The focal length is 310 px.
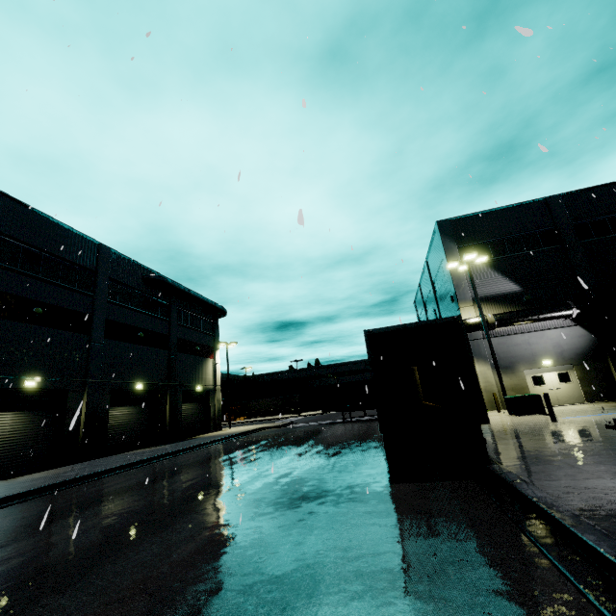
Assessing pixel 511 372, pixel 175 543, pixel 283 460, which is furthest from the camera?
pixel 511 372

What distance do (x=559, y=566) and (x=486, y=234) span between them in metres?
25.2

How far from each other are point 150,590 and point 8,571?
335cm

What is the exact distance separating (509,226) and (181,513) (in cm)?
2752

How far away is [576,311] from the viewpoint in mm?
20109

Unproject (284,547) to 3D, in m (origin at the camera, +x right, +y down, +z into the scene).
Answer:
(-0.39, 3.93, 5.06)

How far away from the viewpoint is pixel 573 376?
811 inches

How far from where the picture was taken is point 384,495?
706cm

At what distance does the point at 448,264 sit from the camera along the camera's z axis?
68.0 ft

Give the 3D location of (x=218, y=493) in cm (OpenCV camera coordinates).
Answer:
(-261, 538, 894)

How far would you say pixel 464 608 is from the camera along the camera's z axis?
10.5 ft

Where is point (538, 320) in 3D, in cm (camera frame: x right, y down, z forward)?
(1553, 88, 2075)

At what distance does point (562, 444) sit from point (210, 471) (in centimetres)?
1217

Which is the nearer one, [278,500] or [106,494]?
[278,500]

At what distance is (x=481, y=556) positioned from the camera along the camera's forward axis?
162 inches

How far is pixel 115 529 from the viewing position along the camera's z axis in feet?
22.5

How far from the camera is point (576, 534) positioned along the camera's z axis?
3883mm

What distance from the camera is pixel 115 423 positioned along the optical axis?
22.0m

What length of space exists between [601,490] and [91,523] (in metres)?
10.7

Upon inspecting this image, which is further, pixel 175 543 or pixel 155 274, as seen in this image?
pixel 155 274

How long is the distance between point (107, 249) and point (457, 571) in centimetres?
2709

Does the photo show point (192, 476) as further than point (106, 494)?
Yes

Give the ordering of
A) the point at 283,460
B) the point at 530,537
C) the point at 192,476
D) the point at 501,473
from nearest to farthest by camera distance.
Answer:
the point at 530,537 → the point at 501,473 → the point at 192,476 → the point at 283,460
